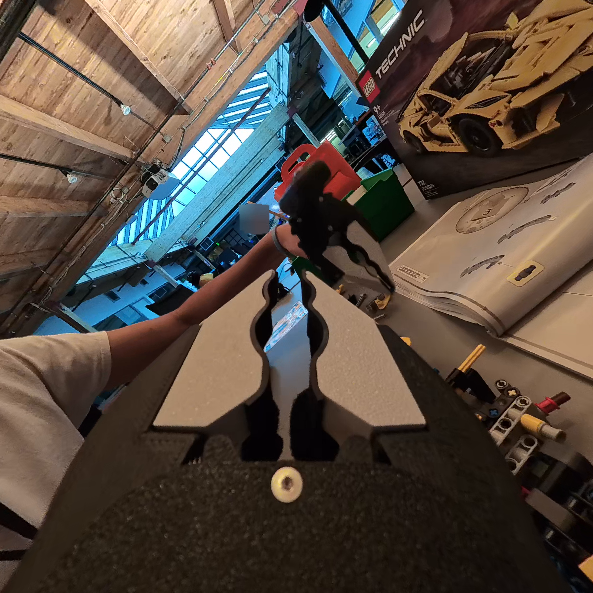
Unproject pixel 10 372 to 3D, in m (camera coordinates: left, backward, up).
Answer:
(0.382, -0.349, -0.101)

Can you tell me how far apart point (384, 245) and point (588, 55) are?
33.4 cm

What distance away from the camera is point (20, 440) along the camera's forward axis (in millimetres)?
318

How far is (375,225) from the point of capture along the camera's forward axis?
56.7 centimetres

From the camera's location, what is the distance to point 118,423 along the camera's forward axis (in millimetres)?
63

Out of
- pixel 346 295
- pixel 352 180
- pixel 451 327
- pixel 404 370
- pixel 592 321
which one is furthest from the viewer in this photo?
pixel 352 180

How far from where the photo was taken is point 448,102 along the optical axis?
0.379m

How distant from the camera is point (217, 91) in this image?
174.10 inches

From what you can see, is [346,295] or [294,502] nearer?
[294,502]

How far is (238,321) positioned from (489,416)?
15.7cm

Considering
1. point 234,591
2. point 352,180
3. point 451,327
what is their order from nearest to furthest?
point 234,591 → point 451,327 → point 352,180

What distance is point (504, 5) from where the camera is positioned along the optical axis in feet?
0.882

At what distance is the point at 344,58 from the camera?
448.1cm

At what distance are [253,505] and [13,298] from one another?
679.1 cm

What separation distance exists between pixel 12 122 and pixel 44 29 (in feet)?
2.833

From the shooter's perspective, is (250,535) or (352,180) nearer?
(250,535)

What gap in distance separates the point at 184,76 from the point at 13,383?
541.8 cm

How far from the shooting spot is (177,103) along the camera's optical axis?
14.598ft

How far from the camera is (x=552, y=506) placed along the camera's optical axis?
0.362 ft

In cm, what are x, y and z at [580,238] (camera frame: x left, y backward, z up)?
(-20.8, -19.8, 4.2)

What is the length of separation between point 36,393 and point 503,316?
1.775ft

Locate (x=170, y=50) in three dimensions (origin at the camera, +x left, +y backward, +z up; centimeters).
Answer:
(169.3, -362.1, 331.2)
